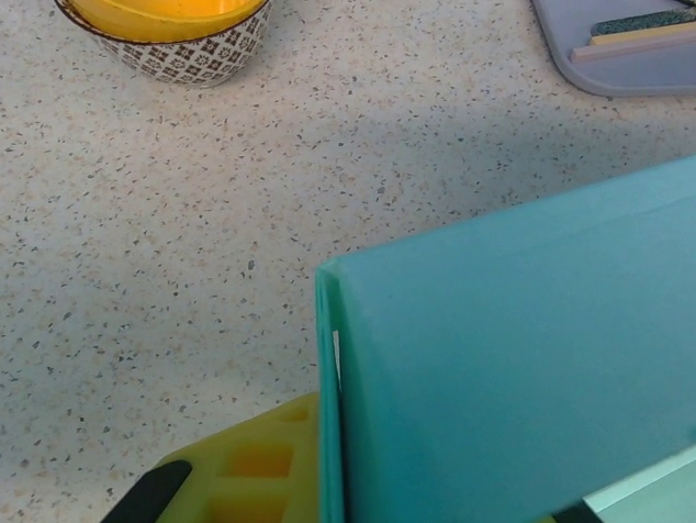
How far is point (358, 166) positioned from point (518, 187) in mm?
96

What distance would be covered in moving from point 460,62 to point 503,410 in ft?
0.904

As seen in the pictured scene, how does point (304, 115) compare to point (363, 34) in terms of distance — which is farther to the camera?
point (363, 34)

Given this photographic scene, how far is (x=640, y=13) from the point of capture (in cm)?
30.5

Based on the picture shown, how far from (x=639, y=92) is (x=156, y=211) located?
1.028ft

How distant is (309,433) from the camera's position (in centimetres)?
7.1

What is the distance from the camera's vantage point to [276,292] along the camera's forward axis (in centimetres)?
22.4

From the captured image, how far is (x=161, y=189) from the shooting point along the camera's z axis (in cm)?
24.3

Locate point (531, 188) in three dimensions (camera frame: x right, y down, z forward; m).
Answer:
(0.110, -0.044, 0.254)

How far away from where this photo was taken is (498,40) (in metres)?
0.296

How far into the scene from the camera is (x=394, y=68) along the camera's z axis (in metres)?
0.283

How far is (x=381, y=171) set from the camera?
25.3cm

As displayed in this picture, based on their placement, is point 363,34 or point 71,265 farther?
point 363,34

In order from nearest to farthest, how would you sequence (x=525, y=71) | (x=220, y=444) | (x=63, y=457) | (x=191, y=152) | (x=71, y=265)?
(x=220, y=444) → (x=63, y=457) → (x=71, y=265) → (x=191, y=152) → (x=525, y=71)

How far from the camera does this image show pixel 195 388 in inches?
8.07

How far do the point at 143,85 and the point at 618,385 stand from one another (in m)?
0.297

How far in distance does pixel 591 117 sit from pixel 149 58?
265 millimetres

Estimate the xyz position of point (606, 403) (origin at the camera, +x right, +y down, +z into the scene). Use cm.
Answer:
(4.0, 2.2, 6.6)

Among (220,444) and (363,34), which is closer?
(220,444)

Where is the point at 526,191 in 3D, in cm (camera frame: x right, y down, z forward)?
(10.6, -4.1, 25.3)

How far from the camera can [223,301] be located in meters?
0.221

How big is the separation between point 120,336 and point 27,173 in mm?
117

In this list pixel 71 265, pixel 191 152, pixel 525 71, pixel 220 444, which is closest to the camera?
pixel 220 444
